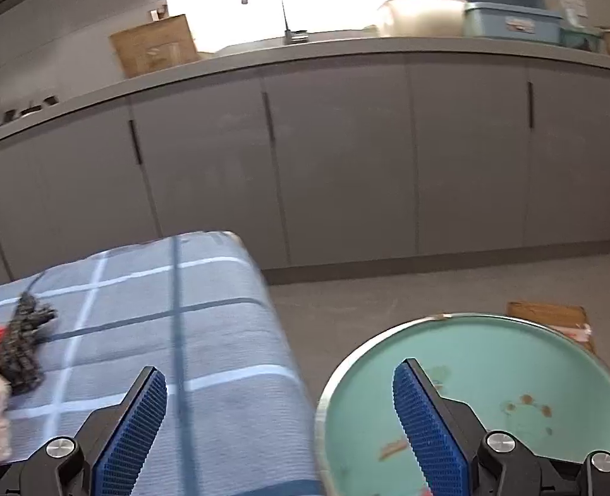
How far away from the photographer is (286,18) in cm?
134.7

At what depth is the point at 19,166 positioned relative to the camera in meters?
1.155

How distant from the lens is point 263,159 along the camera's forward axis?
3.775ft

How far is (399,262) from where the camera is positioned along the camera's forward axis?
1285mm

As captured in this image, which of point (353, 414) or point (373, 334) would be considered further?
point (373, 334)

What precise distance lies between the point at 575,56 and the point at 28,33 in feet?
7.831

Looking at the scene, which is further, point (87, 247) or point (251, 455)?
point (87, 247)

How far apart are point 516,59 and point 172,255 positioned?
1140 mm

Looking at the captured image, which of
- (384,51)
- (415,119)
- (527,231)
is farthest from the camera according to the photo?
(527,231)

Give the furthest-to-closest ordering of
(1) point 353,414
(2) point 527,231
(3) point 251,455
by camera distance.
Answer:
(2) point 527,231, (1) point 353,414, (3) point 251,455

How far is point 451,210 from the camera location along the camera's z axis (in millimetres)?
1197

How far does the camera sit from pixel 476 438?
0.245ft

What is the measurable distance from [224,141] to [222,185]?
0.454 feet

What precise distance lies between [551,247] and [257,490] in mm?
1418

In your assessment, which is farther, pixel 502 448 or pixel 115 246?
pixel 115 246

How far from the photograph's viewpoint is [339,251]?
127.2 cm

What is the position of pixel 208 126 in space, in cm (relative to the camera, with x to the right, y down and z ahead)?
(-28.3, -36.8, 111.0)

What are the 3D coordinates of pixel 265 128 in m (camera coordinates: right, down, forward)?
(-0.112, -0.352, 1.112)

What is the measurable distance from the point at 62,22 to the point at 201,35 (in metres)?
0.754

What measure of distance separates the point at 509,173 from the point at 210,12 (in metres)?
1.338

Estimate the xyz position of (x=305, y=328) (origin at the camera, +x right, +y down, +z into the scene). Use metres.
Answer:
(0.001, 0.236, 1.143)

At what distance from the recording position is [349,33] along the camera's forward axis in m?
1.468

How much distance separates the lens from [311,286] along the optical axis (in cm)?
133.1
